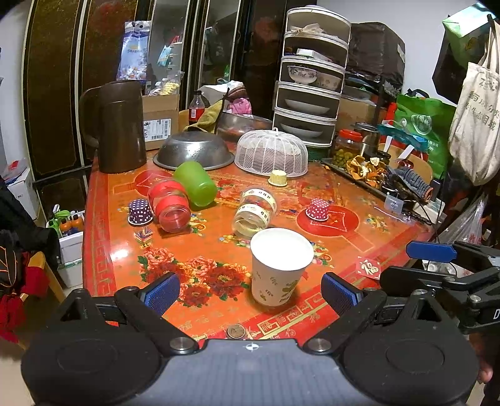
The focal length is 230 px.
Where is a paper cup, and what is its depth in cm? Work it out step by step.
Location: (280, 265)
Opposite edges: (251, 267), (307, 267)
Apparent size = 307 - 251 = 56 px
Actual size ≈ 5.8 cm
Depth = focal length * actual size / apparent size = 230 * 5.8 / 56 = 23.8 cm
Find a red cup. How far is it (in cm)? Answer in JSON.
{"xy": [169, 205], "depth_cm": 33.8}
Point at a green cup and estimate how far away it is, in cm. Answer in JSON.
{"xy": [195, 183], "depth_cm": 41.4}
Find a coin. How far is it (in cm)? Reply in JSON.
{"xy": [236, 331], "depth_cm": 23.5}
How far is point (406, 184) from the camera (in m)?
0.553
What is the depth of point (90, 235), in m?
0.338
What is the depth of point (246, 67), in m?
1.194
